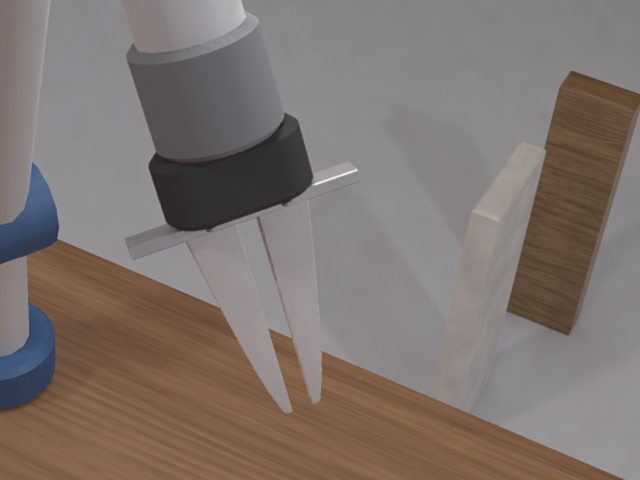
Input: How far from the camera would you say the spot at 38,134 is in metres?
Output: Approx. 2.49 m
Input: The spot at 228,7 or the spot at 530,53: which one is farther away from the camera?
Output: The spot at 530,53
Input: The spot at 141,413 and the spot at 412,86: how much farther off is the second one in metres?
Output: Approx. 1.73 m
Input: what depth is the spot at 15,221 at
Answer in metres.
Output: Approx. 0.90 m
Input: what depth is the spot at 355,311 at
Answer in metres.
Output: Approx. 2.24 m
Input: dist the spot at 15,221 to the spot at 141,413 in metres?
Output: Approx. 0.17 m
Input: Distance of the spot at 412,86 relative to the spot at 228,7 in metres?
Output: Approx. 2.14 m
